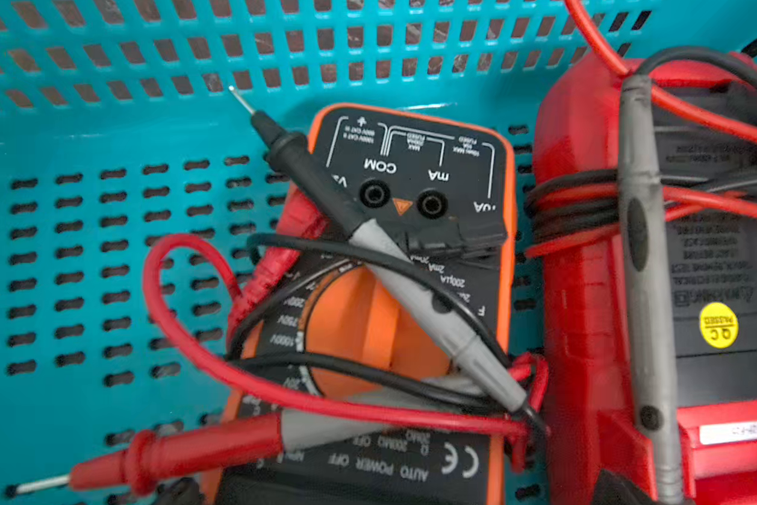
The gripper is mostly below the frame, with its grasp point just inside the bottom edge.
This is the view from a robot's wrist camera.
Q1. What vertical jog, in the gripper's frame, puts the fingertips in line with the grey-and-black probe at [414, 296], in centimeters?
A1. The gripper's vertical error to the grey-and-black probe at [414, 296], expressed in its own frame, is 4 centimeters up.

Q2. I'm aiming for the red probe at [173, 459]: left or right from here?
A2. Pretty sure it's left.

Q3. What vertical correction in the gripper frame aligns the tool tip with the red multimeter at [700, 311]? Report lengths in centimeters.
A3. The up/down move of the end effector in its own frame that lines it up with the red multimeter at [700, 311] is 2 centimeters up.

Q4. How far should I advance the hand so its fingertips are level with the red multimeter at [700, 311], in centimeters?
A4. About 4 centimeters along the axis.

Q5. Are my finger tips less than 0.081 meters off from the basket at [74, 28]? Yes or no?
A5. No

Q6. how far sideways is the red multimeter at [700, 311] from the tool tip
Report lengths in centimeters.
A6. 9 centimeters to the right to line up with the red multimeter at [700, 311].

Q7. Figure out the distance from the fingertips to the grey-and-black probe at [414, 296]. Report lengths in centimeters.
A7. Estimated at 4 centimeters.

